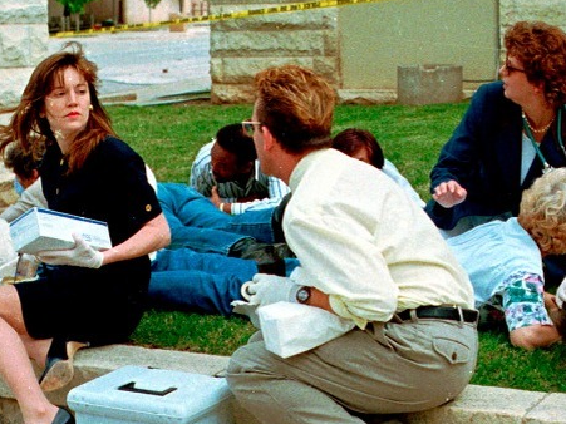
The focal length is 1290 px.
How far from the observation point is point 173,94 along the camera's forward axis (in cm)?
1631

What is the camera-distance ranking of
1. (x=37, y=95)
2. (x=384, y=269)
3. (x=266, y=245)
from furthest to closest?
(x=266, y=245)
(x=37, y=95)
(x=384, y=269)

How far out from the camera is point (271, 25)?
592 inches

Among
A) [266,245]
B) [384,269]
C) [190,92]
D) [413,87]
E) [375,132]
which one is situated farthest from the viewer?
[190,92]

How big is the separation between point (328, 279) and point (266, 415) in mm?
569

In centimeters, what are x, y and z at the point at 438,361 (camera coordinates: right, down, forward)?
(50, 48, 409)

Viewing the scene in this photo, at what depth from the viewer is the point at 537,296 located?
198 inches

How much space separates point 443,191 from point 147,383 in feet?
5.36

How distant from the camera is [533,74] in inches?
218

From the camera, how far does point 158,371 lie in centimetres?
470

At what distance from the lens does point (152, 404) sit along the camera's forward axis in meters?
4.32

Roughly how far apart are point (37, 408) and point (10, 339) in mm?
307

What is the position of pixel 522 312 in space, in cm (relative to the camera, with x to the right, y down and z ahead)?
(93, 39, 500)

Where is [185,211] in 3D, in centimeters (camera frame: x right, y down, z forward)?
(-53, 0, 697)

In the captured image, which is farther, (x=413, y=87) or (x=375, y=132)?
(x=413, y=87)

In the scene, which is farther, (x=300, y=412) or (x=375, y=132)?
(x=375, y=132)

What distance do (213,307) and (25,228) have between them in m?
1.35

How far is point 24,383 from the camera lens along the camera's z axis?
15.5 ft

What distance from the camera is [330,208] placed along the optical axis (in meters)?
3.96

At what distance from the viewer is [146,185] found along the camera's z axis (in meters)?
5.00

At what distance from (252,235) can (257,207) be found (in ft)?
1.08

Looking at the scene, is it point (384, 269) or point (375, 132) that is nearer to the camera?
point (384, 269)

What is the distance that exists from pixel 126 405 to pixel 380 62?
10.5 m
